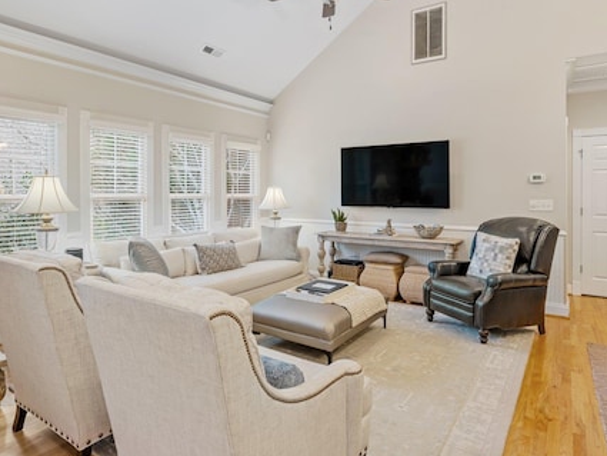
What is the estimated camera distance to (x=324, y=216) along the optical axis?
21.3ft

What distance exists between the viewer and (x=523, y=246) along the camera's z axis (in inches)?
170

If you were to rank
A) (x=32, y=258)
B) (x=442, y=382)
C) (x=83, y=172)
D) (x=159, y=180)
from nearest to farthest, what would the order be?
(x=32, y=258), (x=442, y=382), (x=83, y=172), (x=159, y=180)

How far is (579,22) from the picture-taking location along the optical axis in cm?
454

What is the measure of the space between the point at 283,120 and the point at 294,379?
565cm

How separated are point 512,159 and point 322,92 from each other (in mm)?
2825

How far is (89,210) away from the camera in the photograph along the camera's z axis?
422 centimetres

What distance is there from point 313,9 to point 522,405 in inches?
189

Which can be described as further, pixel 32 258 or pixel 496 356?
pixel 496 356

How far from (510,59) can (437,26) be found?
3.25 ft

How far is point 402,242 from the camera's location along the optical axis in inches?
210

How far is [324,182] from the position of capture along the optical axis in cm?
644

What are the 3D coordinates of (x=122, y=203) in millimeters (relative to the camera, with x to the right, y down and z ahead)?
(-2100, -286, 4621)

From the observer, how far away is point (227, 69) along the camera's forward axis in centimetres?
552

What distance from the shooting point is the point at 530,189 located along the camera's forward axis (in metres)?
4.96

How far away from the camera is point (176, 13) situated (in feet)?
13.8

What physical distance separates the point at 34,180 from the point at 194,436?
9.62 ft

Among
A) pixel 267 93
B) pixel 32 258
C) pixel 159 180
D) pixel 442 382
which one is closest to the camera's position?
pixel 32 258

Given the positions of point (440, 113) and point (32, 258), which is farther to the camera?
point (440, 113)

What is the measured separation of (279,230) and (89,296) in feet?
13.3

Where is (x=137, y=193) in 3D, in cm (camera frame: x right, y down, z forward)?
(-198, -41, 478)

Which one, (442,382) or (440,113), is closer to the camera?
(442,382)

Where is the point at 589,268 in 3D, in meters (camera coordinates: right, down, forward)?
(3.68, 0.50, 5.72)
